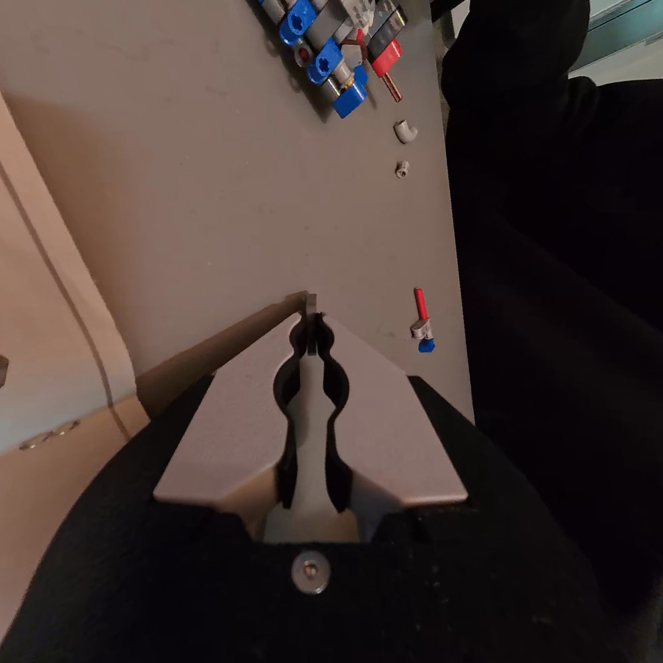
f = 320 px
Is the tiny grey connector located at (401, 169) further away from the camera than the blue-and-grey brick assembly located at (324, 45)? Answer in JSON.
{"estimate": true}
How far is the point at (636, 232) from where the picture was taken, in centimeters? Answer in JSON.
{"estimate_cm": 27.7}
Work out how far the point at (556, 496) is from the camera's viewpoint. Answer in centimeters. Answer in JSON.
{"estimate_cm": 28.4}
